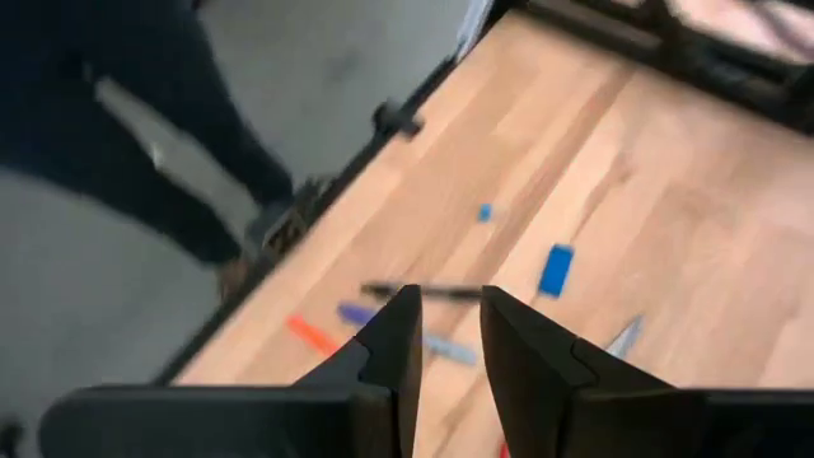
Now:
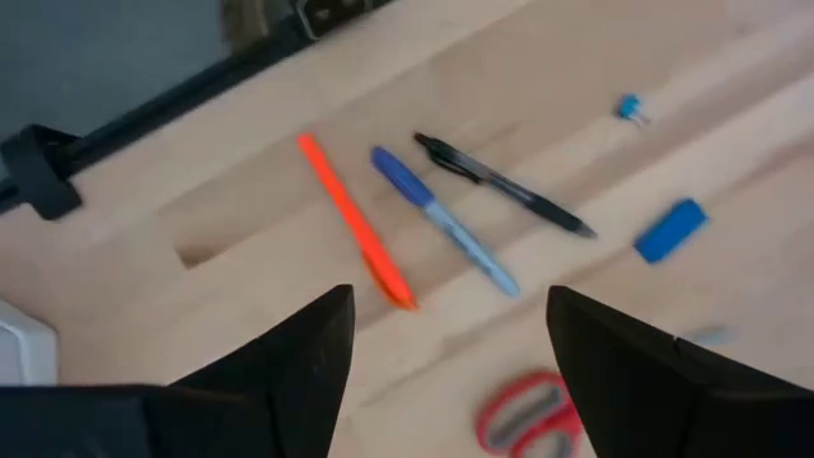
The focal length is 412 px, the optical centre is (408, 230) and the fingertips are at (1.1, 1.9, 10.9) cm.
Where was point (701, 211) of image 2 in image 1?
[567, 247]
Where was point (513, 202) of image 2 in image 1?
[444, 299]
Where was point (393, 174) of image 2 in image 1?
[358, 316]
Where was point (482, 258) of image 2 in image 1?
[440, 345]
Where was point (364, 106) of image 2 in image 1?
[321, 286]
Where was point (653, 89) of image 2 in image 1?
[493, 197]
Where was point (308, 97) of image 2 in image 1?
[285, 297]
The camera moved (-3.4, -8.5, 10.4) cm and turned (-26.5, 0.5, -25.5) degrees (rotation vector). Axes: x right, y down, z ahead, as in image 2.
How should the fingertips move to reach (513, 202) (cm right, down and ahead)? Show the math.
Same point in image 1: (444, 299)
Lens distortion: small
Corrected for the turn = (444, 299) rotated by (26.5, -0.5, 25.5) degrees = (450, 119)
Shift in y = 119 - 202 = -83 px
Pixels from centre = 119 - 230 = -111 px
Depth = (focal length × move down - pixels from centre × move ahead) / shift = (412 × (-8.5) - (-111) × 10.4) / (-83) = (-3502 - (-1154.4)) / (-83) = -2347.6 / (-83) = 28.3 cm
Right of the camera = (x - centre x) × depth / focal length = (513 - 408) × 28.3 / 412 = 7.2 cm
Down from the camera = (y - centre y) × depth / focal length = (202 - 230) × 28.3 / 412 = -1.9 cm
Offset = (right, down, depth) - fingertips = (7.2, -1.9, 28.3) - (1.1, 1.9, 10.9) = (6.1, -3.8, 17.4) cm
If I closed now, would that point be between the fingertips? no
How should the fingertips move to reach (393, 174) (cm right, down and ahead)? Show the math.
Same point in image 1: (358, 316)
Lens distortion: small
Corrected for the turn = (358, 316) rotated by (26.5, -0.5, 25.5) degrees = (363, 96)
Shift in y = 96 - 174 = -78 px
Pixels from centre = 96 - 230 = -134 px
Depth = (focal length × move down - pixels from centre × move ahead) / shift = (412 × (-8.5) - (-134) × 10.4) / (-78) = (-3502 - (-1393.6)) / (-78) = -2108.4 / (-78) = 27.0 cm
Right of the camera = (x - centre x) × depth / focal length = (393 - 408) × 27.0 / 412 = -1.0 cm
Down from the camera = (y - centre y) × depth / focal length = (174 - 230) × 27.0 / 412 = -3.7 cm
Offset = (right, down, depth) - fingertips = (-1.0, -3.7, 27.0) - (1.1, 1.9, 10.9) = (-2.1, -5.6, 16.1) cm
If I closed now, would that point be between the fingertips? no
